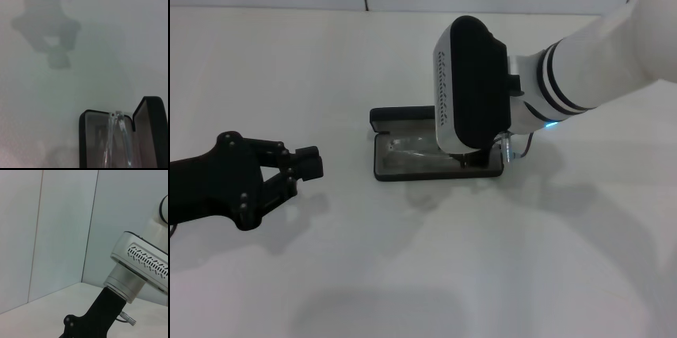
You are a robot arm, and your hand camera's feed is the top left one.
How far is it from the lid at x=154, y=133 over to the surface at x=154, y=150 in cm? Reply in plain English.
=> The surface at x=154, y=150 lies at a distance from the lid at x=154, y=133 of about 1.5 cm.
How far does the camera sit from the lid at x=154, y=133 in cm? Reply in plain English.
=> The distance from the camera to the lid at x=154, y=133 is 19.7 cm.
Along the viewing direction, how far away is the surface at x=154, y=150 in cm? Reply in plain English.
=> From the viewpoint of this photo, the surface at x=154, y=150 is 19.4 cm away.
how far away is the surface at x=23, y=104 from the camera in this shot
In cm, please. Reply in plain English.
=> The camera sees the surface at x=23, y=104 at a depth of 22.5 cm.
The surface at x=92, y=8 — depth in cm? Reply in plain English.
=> The camera's distance to the surface at x=92, y=8 comes out to 34.1 cm.
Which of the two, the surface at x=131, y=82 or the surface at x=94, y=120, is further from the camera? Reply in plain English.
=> Between the surface at x=131, y=82 and the surface at x=94, y=120, the one lying at greater depth is the surface at x=131, y=82.
